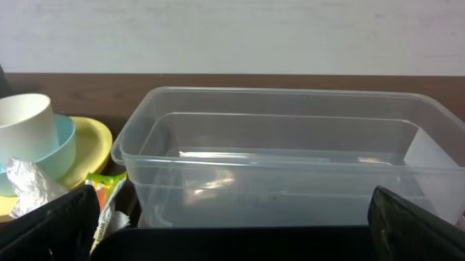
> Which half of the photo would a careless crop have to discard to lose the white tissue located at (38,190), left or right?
Left
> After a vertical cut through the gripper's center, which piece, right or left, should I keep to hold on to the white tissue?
Left
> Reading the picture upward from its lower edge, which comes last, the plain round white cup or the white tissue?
The plain round white cup
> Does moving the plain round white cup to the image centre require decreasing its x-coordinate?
No
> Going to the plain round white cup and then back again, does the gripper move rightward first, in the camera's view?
No
